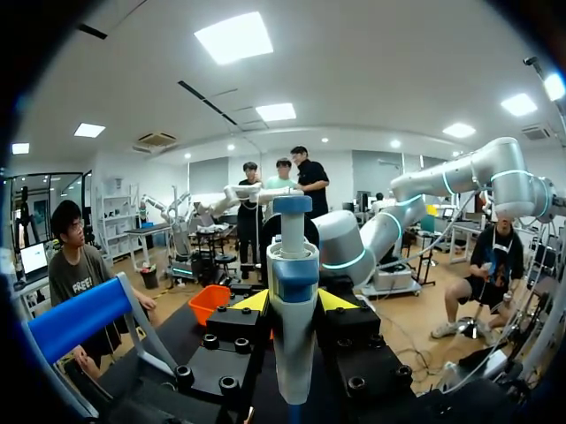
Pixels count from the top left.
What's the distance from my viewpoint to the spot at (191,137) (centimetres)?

roughly 346 cm

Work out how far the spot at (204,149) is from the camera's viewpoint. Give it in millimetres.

roughly 4335 mm

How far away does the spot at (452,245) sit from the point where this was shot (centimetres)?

roughly 249 cm

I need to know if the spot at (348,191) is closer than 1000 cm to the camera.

yep

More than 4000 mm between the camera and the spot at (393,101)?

nope

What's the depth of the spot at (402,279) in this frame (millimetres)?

roughly 1826 mm

